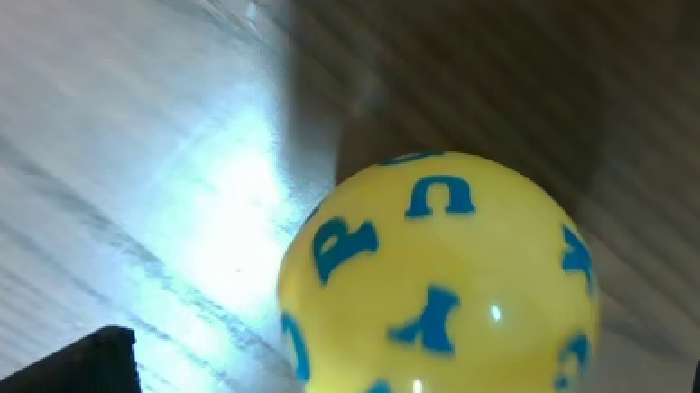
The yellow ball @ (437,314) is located 0.009 metres from the end effector's fingertips.
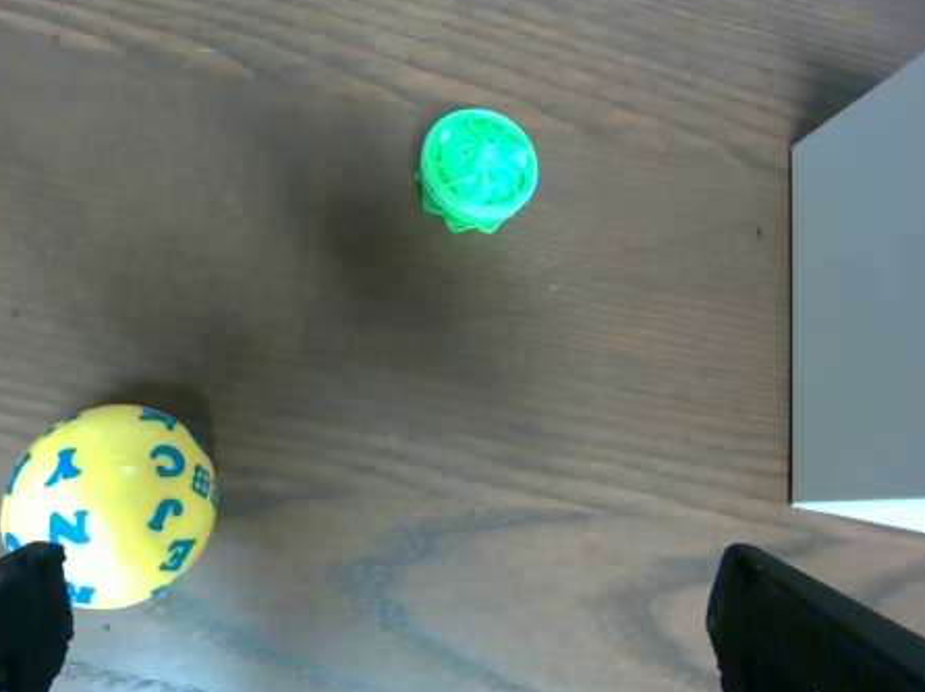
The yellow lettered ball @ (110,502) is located 0.128 metres from the end effector's fingertips.
